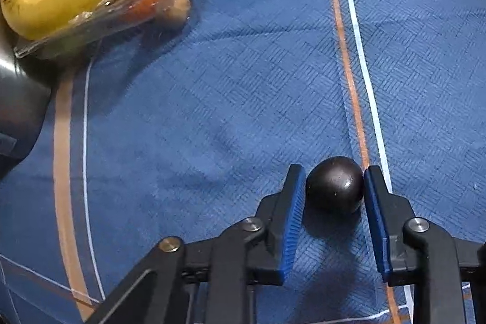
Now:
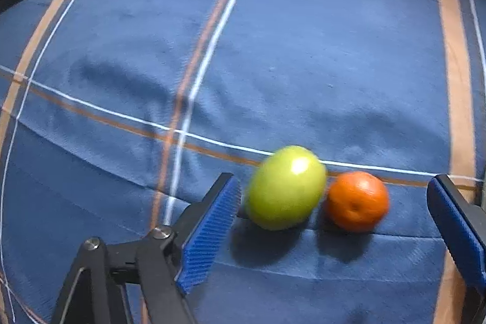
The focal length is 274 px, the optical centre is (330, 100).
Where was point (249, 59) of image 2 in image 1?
[446, 188]
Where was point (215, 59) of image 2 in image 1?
hidden
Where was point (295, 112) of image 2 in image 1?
out of view
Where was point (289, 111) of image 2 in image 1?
out of view
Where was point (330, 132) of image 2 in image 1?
out of view
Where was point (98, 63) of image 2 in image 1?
hidden
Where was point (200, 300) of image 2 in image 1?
out of view
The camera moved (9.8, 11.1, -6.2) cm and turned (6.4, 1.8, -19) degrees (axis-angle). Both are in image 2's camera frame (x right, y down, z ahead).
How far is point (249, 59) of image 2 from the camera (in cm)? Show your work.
In image 1: (446, 188)
Lens distortion: too large to triangulate
Depth ≈ 19.4 cm
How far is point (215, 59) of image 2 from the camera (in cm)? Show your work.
In image 1: hidden, so can't triangulate
Depth ≈ 19.0 cm
